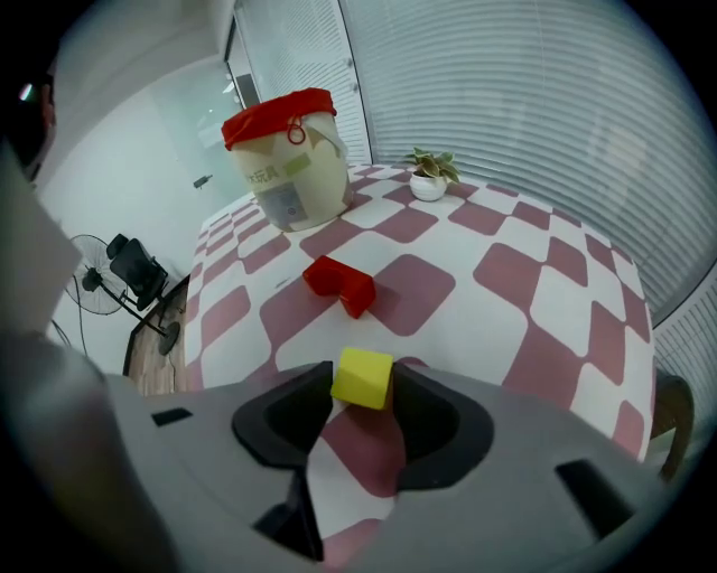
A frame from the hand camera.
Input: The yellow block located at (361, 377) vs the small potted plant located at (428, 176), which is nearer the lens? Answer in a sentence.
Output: The nearer to the camera, of the yellow block located at (361, 377) and the small potted plant located at (428, 176), is the yellow block.
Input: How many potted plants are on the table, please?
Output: There is one potted plant on the table.
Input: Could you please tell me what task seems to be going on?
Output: Picking up or placing blocks
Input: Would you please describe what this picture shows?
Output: A gripper holds a yellow block over a table with a checkered cloth, where a red block, a potted plant and a pale container with a red rim sit in front of window blinds.
